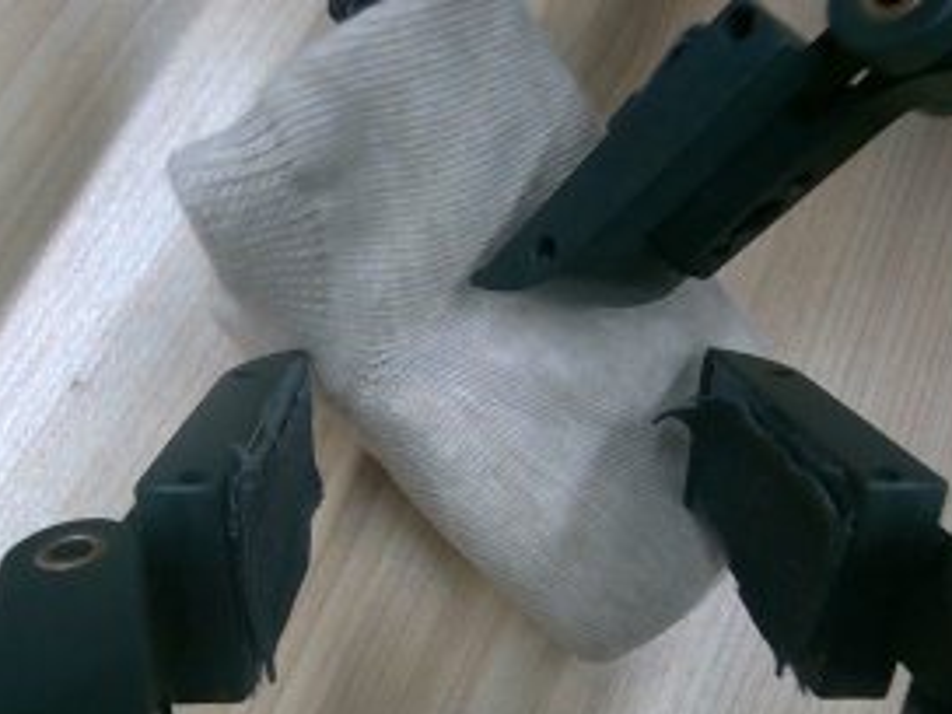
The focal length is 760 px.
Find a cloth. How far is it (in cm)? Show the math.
Location: (418, 131)
Edge pixels: (299, 58), (685, 613)
Span in pixels = √((685 - 299)² + (613 - 58)²) = 676 px
True span ≈ 7.8 cm
Depth = focal length · true span / span in pixels = 760 · 7.8 / 676 = 8.8 cm
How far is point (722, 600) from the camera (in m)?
0.125
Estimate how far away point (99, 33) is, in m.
0.132
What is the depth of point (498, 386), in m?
0.092
